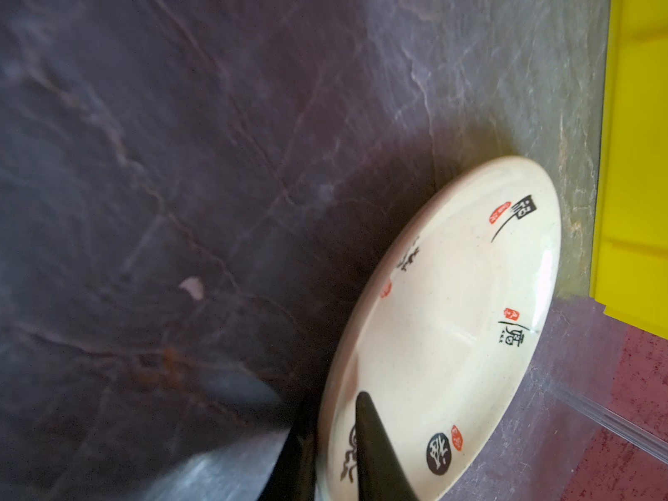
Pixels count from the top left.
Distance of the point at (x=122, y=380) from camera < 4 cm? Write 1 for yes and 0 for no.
0
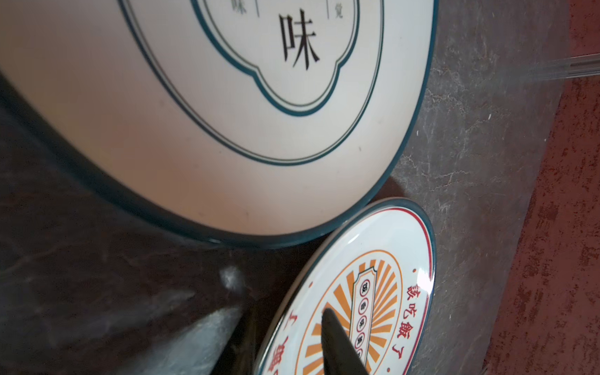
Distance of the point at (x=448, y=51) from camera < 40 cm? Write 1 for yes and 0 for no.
1
